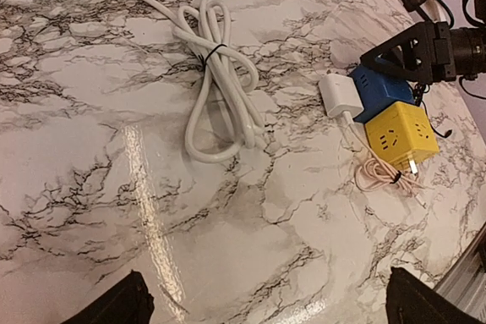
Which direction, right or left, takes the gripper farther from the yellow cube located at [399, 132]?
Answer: left
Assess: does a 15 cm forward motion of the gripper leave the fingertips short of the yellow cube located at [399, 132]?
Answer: yes
